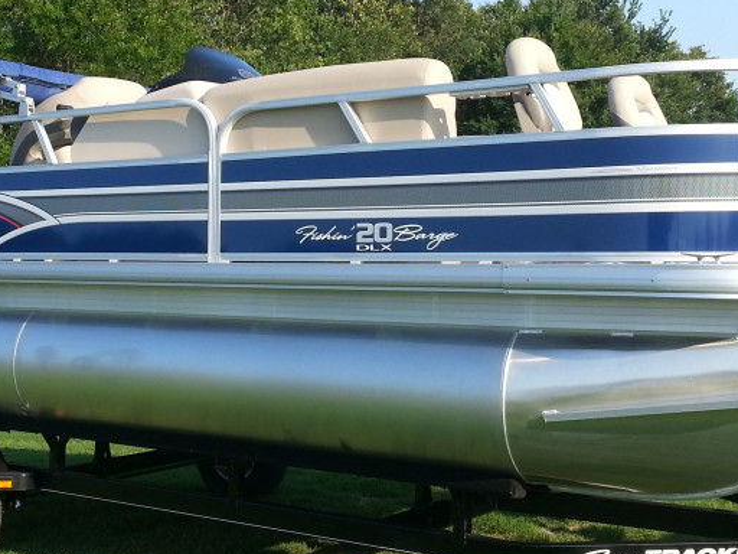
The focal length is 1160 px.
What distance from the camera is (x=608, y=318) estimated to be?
172 inches

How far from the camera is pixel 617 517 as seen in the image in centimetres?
531

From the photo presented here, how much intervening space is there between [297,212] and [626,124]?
153cm

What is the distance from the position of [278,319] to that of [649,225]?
1.68 metres

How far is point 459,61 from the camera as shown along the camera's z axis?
4120cm

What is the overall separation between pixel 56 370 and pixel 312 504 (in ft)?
8.99

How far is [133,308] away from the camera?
5582mm

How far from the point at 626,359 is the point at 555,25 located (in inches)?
958

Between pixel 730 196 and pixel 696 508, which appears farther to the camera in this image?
pixel 696 508

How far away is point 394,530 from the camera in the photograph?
16.4 feet

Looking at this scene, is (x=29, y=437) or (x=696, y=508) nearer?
(x=696, y=508)

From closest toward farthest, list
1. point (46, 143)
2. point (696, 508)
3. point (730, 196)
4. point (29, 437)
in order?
point (730, 196) → point (696, 508) → point (46, 143) → point (29, 437)

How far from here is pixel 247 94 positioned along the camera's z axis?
228 inches

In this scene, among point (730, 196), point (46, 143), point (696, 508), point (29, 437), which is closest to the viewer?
point (730, 196)

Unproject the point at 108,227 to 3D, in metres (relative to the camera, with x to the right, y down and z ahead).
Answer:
(-1.32, -0.25, 5.82)

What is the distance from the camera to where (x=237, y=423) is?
203 inches

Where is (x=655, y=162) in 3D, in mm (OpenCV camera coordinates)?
(1067, -428, 4338)

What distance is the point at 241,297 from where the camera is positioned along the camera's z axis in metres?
5.21

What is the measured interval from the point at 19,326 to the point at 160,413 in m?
1.05

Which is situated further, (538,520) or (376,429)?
(538,520)

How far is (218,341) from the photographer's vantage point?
520 cm

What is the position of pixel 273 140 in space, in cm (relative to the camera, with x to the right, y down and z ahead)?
(-46, -66, 558)

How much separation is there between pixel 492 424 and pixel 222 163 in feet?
6.26
